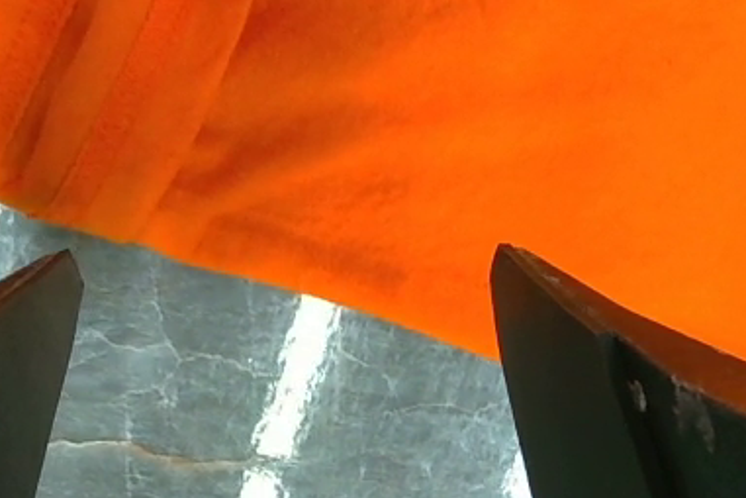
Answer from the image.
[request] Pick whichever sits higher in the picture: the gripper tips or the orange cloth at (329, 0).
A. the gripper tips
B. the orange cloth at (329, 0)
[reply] B.
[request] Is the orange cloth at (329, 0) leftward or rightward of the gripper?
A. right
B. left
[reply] A.
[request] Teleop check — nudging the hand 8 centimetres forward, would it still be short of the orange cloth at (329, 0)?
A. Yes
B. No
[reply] B.
